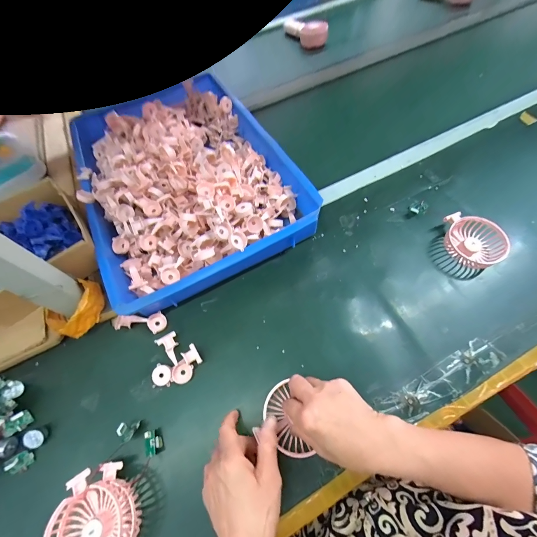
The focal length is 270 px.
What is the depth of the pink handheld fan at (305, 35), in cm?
87.3
